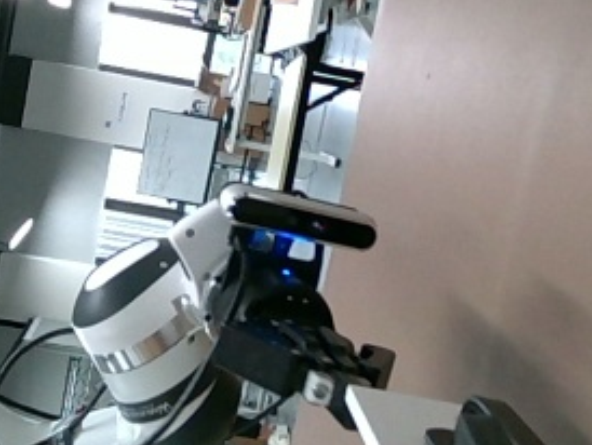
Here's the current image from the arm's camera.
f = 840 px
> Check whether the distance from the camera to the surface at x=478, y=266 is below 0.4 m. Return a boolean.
False
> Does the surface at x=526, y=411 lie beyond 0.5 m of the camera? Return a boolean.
True
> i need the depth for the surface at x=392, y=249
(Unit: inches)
44.6 in
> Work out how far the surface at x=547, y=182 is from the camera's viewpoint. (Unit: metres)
0.685 m
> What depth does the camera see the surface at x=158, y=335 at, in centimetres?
66.0 cm
